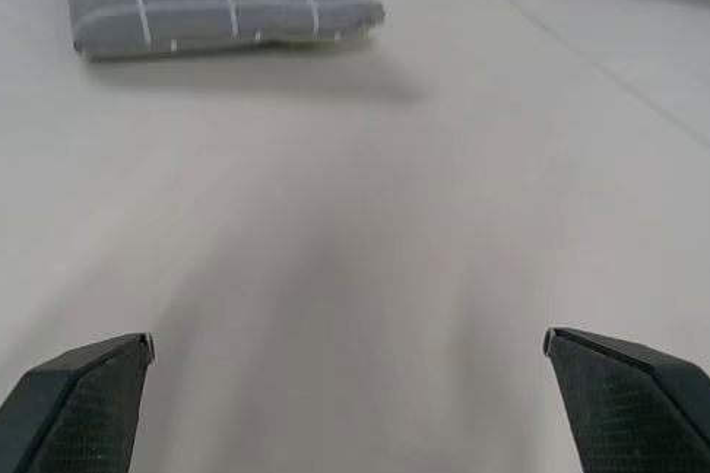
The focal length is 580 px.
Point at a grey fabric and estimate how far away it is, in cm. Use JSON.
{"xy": [127, 12], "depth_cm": 22.1}
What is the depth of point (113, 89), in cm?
22.8
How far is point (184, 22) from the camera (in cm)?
22.9
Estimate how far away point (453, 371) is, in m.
0.162
